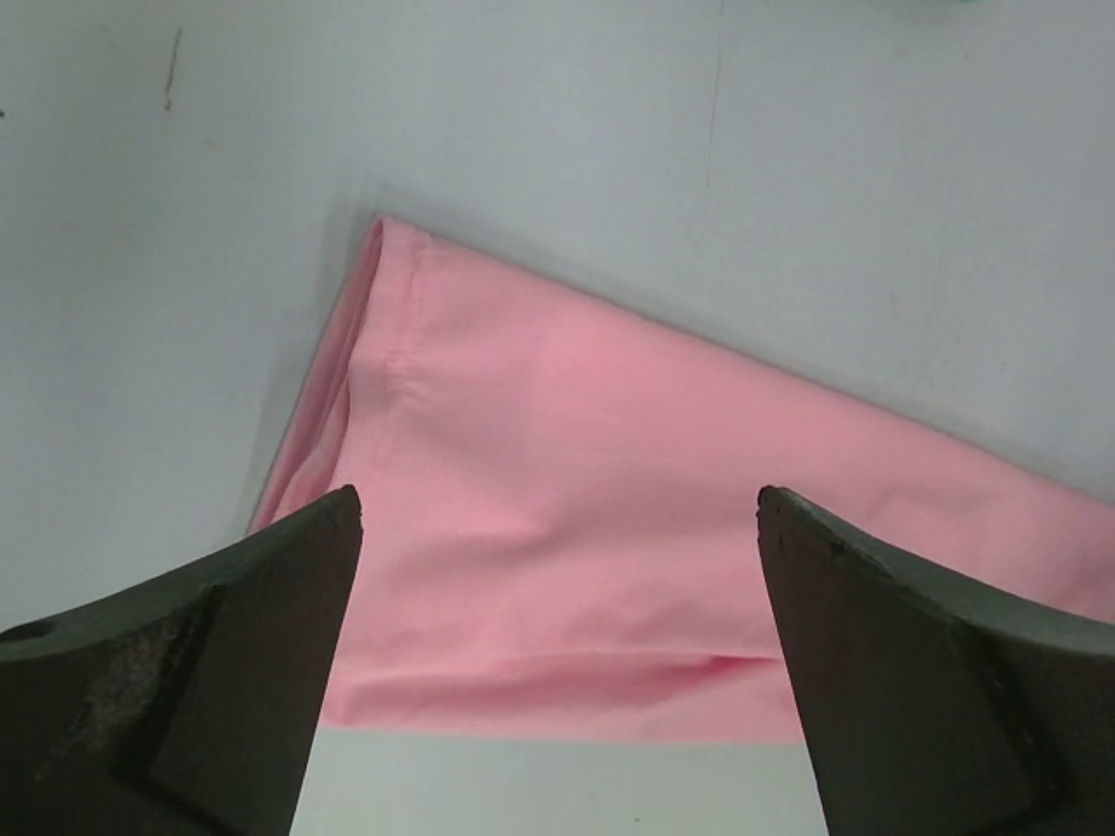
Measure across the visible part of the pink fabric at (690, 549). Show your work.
Actual size ~ 19.2 cm
Edges: (617, 740), (762, 366)
Apparent size = sqrt((762 - 617)**2 + (740 - 366)**2) = 401 px
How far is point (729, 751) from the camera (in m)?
0.360
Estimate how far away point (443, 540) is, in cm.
26.5
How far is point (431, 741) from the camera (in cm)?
28.6
